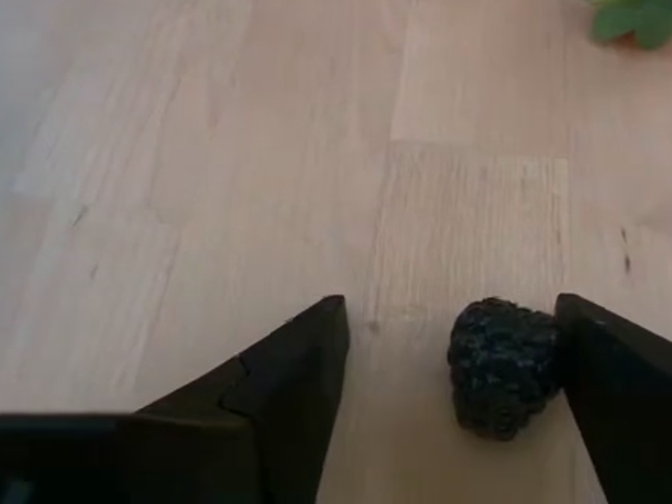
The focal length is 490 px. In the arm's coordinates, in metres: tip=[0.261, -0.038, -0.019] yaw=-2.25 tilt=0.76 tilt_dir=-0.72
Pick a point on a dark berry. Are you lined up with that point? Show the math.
Dark berry: pixel (501, 368)
Where the gripper would land if lowered vertically: (439, 321)
Offset right in the image ≈ 0.007 m
Offset up in the image ≈ -0.014 m
Image right, in the arm's axes = (cos(yaw), sin(yaw)) = (cos(-2.25), sin(-2.25)) = (-0.628, -0.778)
Image up, in the arm's axes = (-sin(yaw), cos(yaw)) = (0.778, -0.628)
Move = offset right × image right + offset up × image up = 0.007 × (-0.628, -0.778) + (-0.014) × (0.778, -0.628) = (-0.015, 0.003) m
Goal = tip + move = (0.261, -0.038) + (-0.015, 0.003) = (0.246, -0.035) m
Distance to move = √((-0.015)² + 0.003²) = 0.015 m
Lined up (within 0.02 m)? 0.015 < 0.02, so yes
